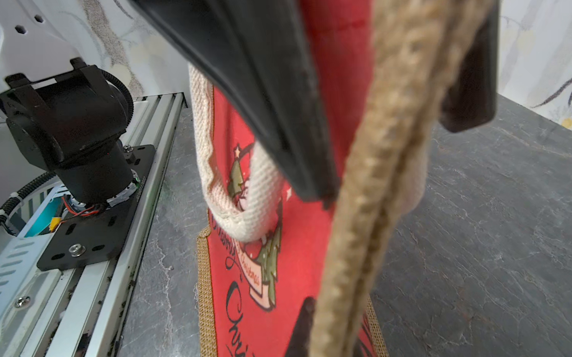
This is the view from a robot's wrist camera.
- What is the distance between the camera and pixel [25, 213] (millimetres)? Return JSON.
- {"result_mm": 358}
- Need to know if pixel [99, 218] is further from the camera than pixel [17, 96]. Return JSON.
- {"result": true}
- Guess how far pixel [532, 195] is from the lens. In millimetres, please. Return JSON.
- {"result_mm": 309}
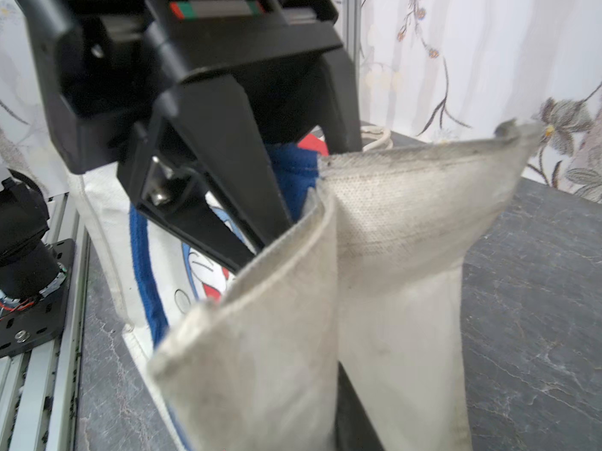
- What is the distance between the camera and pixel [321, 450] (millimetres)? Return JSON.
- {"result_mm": 65}
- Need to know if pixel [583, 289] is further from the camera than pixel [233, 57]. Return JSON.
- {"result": true}
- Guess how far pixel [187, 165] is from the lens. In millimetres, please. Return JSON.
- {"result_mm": 91}
